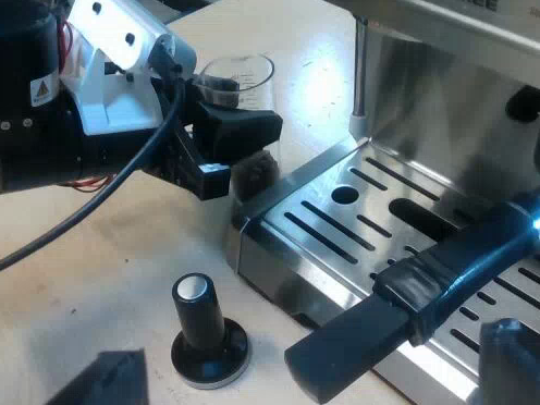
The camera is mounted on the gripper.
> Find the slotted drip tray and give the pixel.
(368, 208)
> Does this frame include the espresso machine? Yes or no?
Yes.
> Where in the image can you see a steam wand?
(357, 72)
